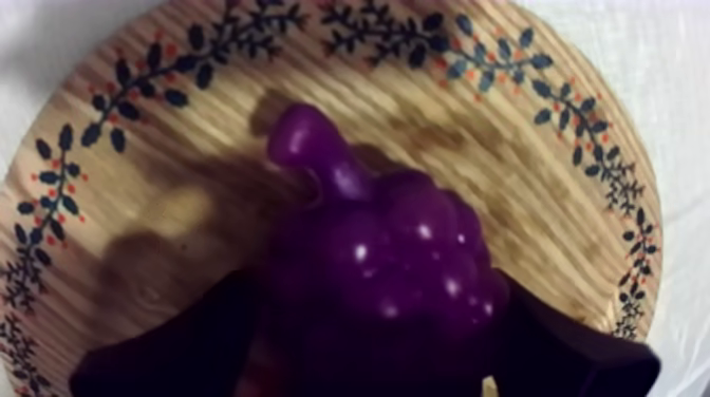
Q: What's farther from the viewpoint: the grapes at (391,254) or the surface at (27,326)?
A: It would be the surface at (27,326).
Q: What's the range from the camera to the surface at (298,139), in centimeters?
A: I'd say 9.2 centimeters.
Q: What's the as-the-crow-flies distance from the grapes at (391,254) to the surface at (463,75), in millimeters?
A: roughly 71 millimeters
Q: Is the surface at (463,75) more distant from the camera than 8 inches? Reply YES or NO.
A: NO
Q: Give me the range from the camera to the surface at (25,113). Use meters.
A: 0.111 meters, roughly.
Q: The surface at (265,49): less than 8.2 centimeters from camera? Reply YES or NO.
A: NO
